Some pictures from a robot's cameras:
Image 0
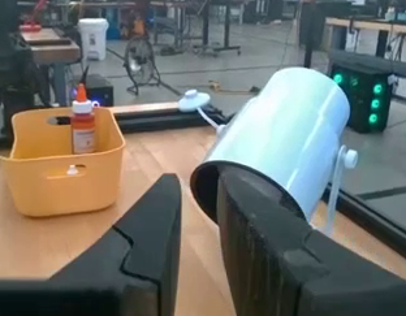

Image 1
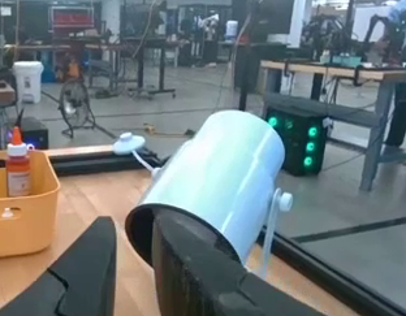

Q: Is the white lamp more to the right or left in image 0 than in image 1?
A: right
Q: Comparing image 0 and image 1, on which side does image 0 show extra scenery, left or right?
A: left
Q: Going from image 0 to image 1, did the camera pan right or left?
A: right
